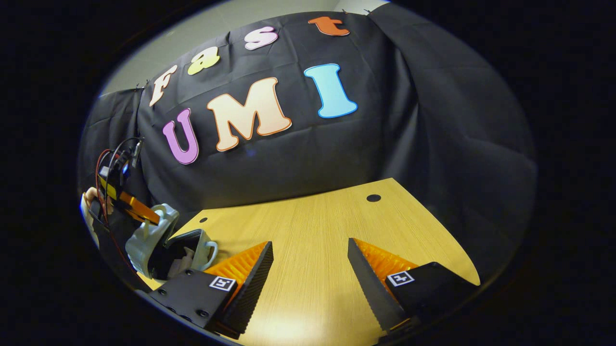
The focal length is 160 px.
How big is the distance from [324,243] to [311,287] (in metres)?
0.17

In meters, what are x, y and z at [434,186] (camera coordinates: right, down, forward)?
(0.672, 0.055, 0.627)

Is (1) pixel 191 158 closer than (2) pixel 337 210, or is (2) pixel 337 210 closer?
(2) pixel 337 210

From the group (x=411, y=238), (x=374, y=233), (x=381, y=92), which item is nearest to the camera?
(x=411, y=238)

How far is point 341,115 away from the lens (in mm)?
598

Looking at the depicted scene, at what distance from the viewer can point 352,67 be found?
529 mm

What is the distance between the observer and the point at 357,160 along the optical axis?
67.4 cm

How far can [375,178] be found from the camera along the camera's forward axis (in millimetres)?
711

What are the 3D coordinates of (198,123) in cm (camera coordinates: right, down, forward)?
(-57.6, -31.9, 60.3)

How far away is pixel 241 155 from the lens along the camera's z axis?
2.190ft

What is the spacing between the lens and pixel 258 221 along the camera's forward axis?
24.29 inches

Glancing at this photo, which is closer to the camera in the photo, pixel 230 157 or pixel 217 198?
pixel 230 157

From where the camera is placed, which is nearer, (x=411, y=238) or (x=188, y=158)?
(x=411, y=238)

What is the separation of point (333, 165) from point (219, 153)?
554mm

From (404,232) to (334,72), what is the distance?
76.7 cm

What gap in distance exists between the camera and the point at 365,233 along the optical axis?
16.54 inches

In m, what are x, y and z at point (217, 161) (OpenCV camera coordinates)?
(-0.461, -0.094, 0.676)

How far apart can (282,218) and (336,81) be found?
0.71 meters

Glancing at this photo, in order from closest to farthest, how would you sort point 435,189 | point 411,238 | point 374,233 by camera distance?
point 411,238, point 374,233, point 435,189

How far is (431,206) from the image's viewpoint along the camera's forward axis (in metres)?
0.66

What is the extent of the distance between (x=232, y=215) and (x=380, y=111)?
3.029 ft

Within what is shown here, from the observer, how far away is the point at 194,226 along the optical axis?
65.0 centimetres

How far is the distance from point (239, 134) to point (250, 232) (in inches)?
19.20
